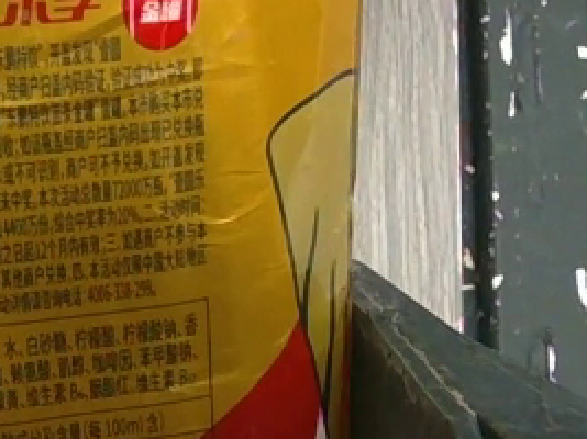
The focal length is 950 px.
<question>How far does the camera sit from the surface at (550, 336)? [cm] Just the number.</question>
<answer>34.7</answer>
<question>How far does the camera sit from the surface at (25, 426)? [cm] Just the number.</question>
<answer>9.7</answer>
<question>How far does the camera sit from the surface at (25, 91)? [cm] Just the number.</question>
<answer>8.3</answer>
